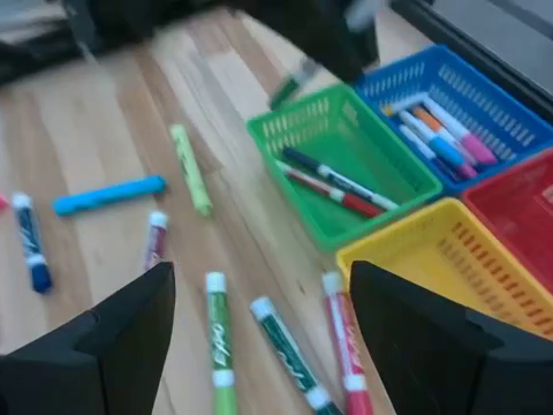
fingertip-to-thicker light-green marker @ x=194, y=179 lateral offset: 46 mm to the left
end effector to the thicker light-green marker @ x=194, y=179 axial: 280 mm
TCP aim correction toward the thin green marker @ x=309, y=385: 50 mm to the right; 165 mm down
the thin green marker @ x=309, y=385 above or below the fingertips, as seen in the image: below
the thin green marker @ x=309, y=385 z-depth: 278 mm
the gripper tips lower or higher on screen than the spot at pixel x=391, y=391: higher
